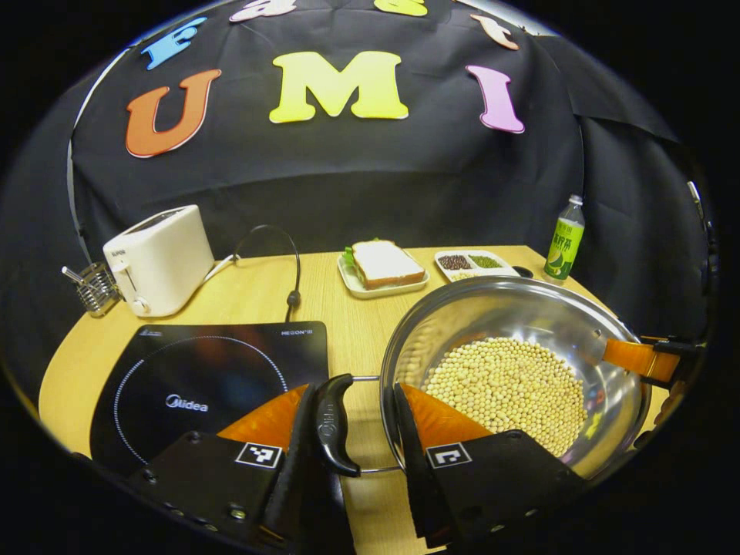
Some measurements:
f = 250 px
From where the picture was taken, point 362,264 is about 39.3 cm away.
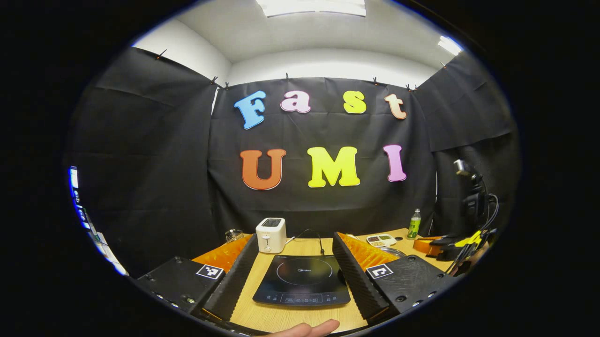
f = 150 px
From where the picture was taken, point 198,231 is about 71.5 cm away.
